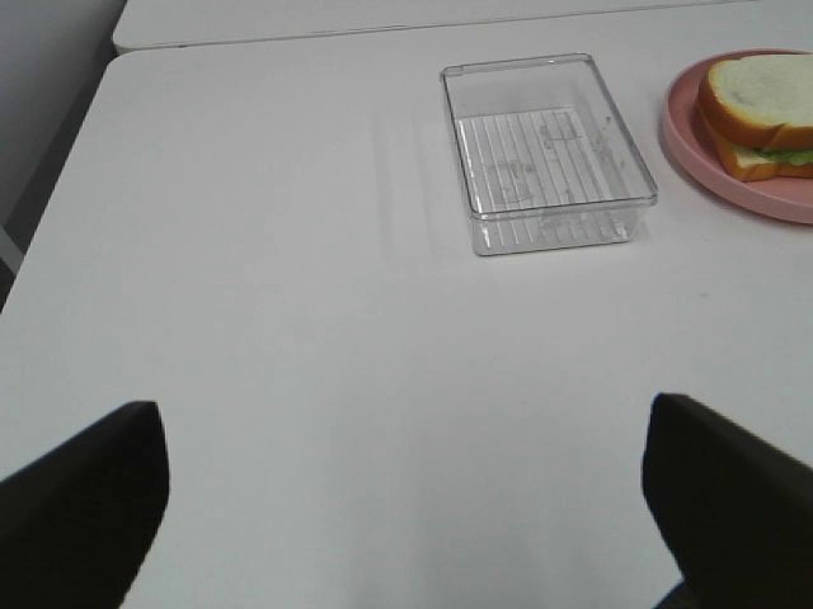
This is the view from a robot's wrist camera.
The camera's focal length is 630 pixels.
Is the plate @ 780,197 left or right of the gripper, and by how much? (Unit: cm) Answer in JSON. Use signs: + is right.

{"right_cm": 28.1}

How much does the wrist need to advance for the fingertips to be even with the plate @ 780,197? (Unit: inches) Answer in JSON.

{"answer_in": 13.7}

